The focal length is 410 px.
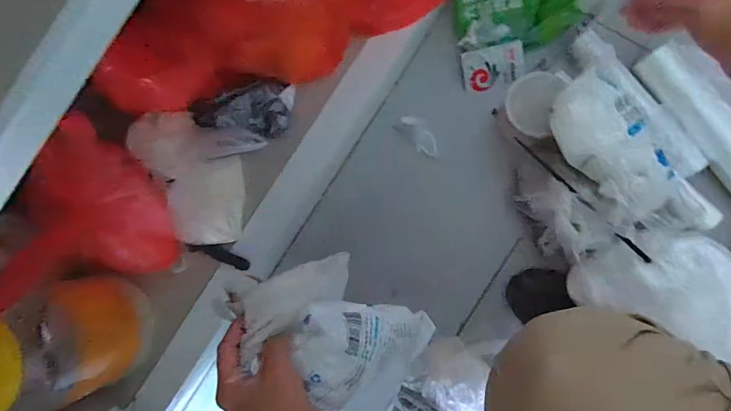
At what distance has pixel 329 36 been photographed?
0.559m

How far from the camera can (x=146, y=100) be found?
0.606 metres

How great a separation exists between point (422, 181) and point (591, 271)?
27.5cm

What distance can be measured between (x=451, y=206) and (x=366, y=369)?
1.051ft

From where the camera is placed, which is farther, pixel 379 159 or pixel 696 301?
pixel 379 159

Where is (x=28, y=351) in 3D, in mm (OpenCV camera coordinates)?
(-356, 155, 456)

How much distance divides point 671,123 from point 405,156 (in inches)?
15.18

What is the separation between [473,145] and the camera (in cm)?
63.3

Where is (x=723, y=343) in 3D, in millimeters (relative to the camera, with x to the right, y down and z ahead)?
(440, 170, 473)

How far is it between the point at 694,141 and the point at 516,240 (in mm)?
281

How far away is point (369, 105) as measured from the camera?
649 mm

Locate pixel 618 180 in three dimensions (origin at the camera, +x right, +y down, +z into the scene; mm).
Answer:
(322, -32, 496)

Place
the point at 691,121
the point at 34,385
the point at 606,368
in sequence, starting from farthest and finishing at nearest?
the point at 691,121 > the point at 34,385 > the point at 606,368

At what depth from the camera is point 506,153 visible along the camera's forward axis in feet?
2.089

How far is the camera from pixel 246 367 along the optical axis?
373 millimetres

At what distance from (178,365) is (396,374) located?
34.8 centimetres

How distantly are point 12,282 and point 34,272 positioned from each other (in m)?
0.023

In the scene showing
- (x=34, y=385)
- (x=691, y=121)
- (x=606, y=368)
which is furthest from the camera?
(x=691, y=121)

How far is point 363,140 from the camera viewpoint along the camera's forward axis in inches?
26.14

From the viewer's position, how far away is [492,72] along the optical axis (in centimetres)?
62.0

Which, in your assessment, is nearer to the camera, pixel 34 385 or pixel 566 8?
pixel 34 385

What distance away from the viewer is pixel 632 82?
0.569 metres
